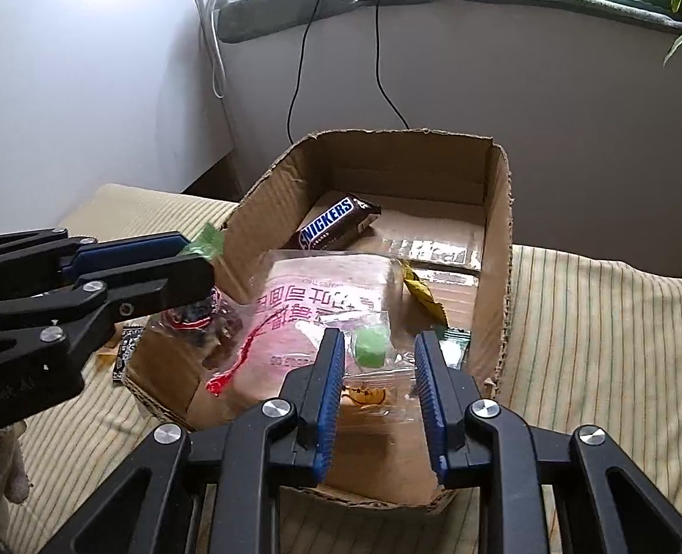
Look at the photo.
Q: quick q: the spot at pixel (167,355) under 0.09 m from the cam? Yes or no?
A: No.
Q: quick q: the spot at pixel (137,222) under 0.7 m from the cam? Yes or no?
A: Yes.
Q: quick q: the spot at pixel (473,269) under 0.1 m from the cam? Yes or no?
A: No.
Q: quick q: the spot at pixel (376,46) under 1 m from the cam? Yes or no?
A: Yes.
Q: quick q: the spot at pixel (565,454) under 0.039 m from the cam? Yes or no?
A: No.
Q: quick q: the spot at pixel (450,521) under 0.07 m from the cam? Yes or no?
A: No.
